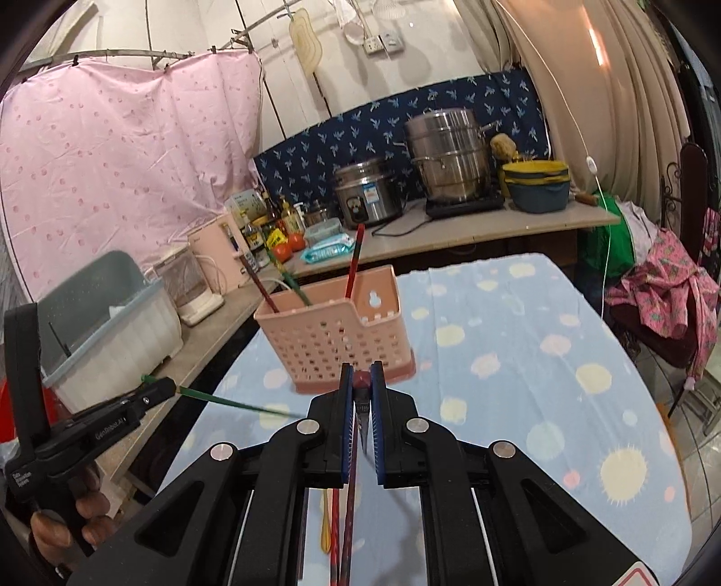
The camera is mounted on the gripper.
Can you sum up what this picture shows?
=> A two-fingered gripper points at a table holding a perforated basket with sticks in it, in a kitchen with pots and bottles on the counters behind.
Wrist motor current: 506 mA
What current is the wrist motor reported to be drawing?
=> The wrist motor is drawing 506 mA.
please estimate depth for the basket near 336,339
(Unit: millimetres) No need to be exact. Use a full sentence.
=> Judging by eye, the basket near 336,339 is 346 mm from the camera.
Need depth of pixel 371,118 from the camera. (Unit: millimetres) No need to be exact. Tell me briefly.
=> Judging by eye, pixel 371,118 is 1065 mm from the camera.
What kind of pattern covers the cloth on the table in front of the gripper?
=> Dots of various sizes
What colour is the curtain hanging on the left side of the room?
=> The curtain on the left is pink.
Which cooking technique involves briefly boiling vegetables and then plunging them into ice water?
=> Blanching
